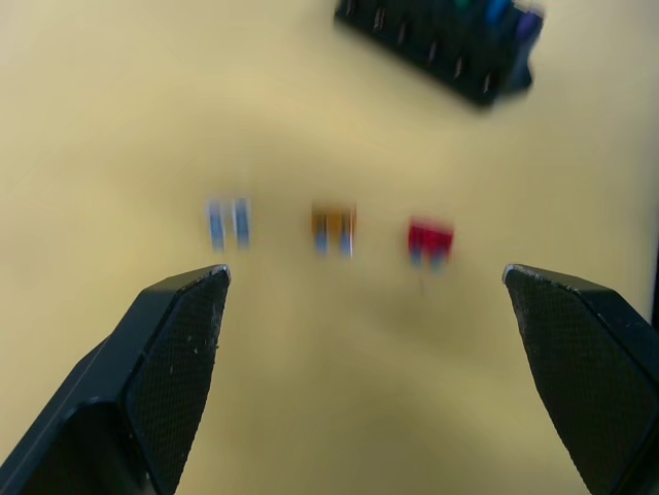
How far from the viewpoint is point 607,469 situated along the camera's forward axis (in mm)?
65

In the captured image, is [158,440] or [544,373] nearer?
[158,440]

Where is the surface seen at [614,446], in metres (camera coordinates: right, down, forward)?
(0.045, 0.032, 0.064)

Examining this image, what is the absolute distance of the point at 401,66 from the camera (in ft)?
0.776

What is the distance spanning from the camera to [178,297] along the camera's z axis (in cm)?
7.4

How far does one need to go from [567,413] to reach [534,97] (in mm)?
208

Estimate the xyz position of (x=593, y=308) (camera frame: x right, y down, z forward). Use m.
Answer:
(0.046, 0.012, 0.071)

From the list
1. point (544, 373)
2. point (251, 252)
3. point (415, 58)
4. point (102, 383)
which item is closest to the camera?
point (102, 383)

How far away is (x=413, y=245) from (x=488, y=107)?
105 millimetres

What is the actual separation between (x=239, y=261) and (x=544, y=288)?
0.116 metres

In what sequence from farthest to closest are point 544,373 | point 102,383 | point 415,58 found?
point 415,58
point 544,373
point 102,383

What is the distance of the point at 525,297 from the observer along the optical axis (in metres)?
0.093

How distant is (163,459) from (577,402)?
0.073 metres

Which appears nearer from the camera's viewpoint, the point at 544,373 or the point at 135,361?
the point at 135,361

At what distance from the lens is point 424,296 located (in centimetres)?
16.5

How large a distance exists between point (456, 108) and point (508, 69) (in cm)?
3.1

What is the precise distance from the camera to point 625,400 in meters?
0.061

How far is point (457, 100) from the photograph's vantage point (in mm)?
228

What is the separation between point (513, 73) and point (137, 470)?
0.761 feet

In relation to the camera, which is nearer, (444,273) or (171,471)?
(171,471)

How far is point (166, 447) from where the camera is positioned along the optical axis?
0.215ft

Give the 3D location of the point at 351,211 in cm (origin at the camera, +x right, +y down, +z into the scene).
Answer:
(0.9, -1.4, 18.2)

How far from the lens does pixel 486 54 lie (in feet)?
0.682
